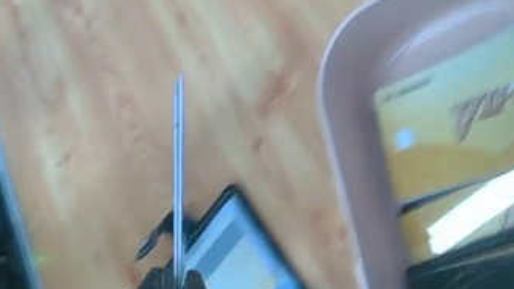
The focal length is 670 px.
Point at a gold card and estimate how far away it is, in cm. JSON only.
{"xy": [474, 116], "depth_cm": 28.2}
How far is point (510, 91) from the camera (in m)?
0.270
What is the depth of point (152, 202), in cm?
46.4
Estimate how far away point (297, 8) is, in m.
0.376
